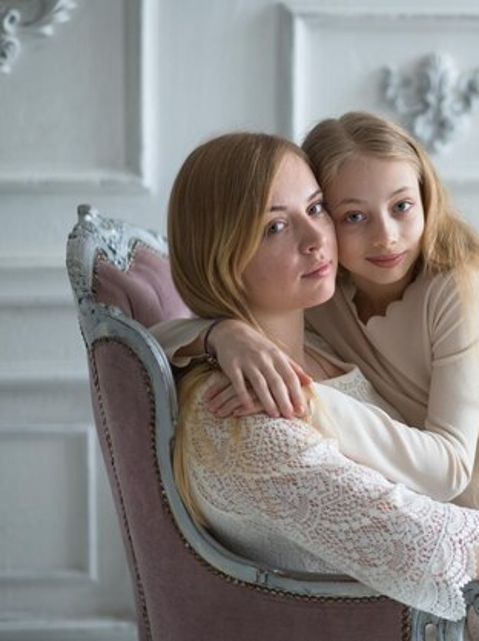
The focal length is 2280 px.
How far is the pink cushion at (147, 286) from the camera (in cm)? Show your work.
Edges: (95, 298), (171, 275)
Physical size ≈ 11.7 cm
Size in pixels = √((171 - 95)² + (298 - 275)²) = 79 px
Depth = focal length · physical size / size in pixels = 2280 · 11.7 / 79 = 337.7 cm
